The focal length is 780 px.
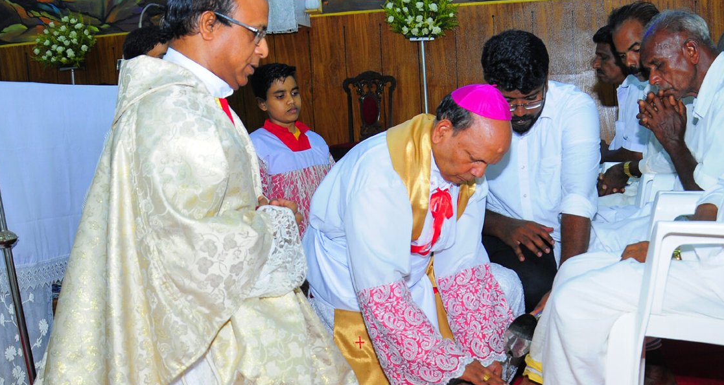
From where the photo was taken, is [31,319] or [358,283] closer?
[358,283]

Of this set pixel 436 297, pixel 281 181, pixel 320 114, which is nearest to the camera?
pixel 436 297

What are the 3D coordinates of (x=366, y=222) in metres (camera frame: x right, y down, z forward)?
(0.02, 0.11, 2.83)

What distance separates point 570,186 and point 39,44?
303 inches

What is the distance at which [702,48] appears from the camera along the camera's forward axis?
336cm

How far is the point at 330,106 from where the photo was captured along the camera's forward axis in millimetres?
8640

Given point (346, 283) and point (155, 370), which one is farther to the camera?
point (346, 283)

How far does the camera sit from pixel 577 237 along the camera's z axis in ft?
11.9

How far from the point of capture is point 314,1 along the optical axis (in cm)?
830

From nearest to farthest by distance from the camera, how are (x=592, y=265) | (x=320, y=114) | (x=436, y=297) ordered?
(x=592, y=265), (x=436, y=297), (x=320, y=114)

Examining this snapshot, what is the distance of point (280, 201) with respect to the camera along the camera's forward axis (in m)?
2.57

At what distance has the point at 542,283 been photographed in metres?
3.56

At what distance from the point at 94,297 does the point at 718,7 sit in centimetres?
671

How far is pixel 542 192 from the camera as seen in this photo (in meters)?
3.93

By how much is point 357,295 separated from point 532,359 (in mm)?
687

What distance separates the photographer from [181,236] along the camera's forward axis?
2.19 meters

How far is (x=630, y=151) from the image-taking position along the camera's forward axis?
5.07 metres

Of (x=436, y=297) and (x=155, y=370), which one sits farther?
(x=436, y=297)

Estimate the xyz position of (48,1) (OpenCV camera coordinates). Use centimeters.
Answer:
(-367, -224, 959)

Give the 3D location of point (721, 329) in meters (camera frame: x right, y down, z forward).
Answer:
(1.05, 0.40, 2.20)

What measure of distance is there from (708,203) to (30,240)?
273cm

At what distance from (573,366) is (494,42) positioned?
1.75 metres

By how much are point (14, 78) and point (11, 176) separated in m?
7.38
